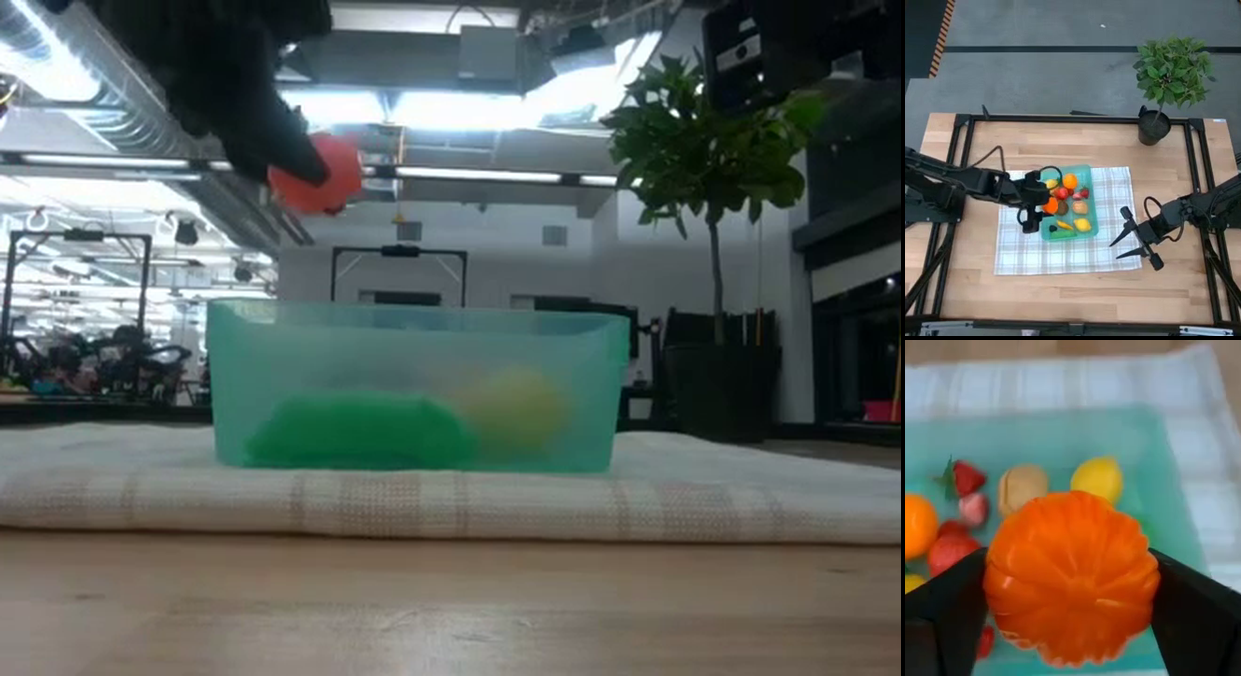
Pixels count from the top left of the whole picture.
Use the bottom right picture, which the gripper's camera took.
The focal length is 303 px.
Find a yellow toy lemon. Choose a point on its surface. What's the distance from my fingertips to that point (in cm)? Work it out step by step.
Where the fingertips would meet: pixel (1062, 564), depth ≈ 11.0 cm
Yellow toy lemon: pixel (1097, 480), depth ≈ 24.5 cm
Forward = object depth − fingertip depth = 24.5 − 11.0 = 13.5 cm
Right of the fingertips ≈ 4.1 cm
Down from the fingertips ≈ -4.4 cm
Straight-line distance = √(forward² + right² + down²) = √(13.5² + 4.1² + (-4.4)²) = 14.8 cm
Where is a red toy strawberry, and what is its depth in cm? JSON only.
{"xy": [967, 479], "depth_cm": 26.5}
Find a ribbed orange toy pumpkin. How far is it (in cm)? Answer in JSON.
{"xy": [1069, 577], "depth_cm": 7.6}
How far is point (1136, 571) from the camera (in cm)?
7.9
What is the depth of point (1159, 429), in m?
0.233
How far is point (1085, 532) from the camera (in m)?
0.077
